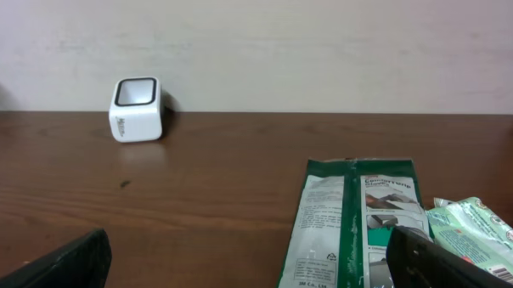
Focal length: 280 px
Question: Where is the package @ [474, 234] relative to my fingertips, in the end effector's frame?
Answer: 23.5 cm right / 12.3 cm down / 15.0 cm forward.

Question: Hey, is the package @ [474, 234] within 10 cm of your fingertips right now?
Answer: No.

